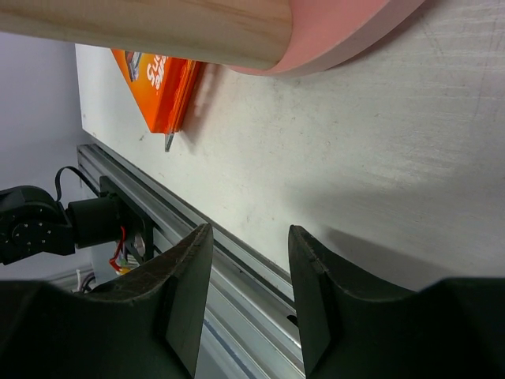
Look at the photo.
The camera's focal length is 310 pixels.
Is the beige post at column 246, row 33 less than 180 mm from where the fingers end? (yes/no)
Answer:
yes
